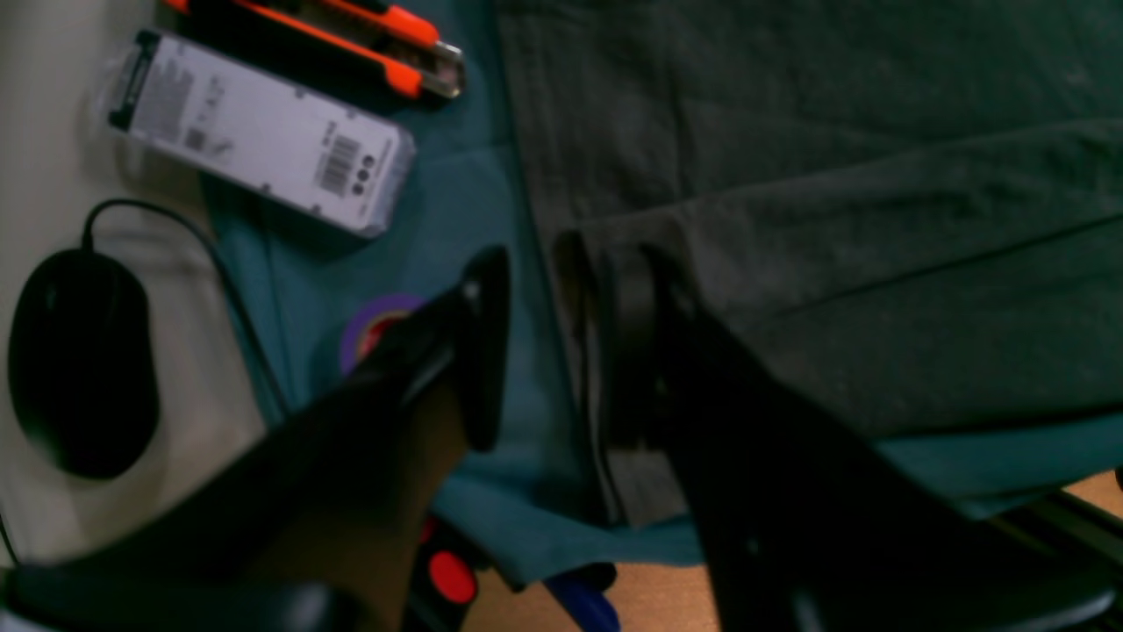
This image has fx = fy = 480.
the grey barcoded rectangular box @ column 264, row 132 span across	0.048 m.
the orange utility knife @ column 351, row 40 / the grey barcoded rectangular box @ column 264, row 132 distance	0.053 m.
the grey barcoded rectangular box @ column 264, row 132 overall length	0.137 m.
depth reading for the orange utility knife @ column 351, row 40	0.199 m.
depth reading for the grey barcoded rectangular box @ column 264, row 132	0.197 m.
